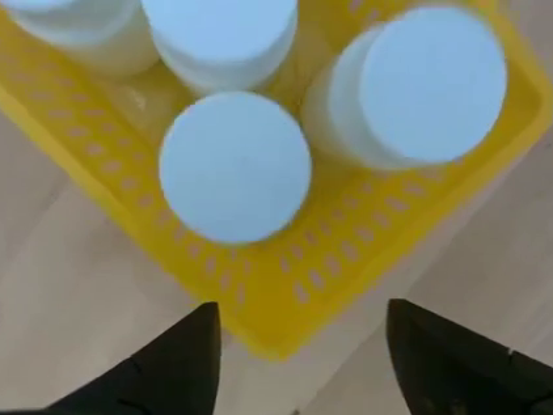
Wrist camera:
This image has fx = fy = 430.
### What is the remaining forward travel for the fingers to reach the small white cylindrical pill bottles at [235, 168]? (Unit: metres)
0.008 m from the fingertips.

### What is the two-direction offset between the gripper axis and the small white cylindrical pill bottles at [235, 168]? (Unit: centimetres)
Go 1.7 cm left and 3.6 cm up.

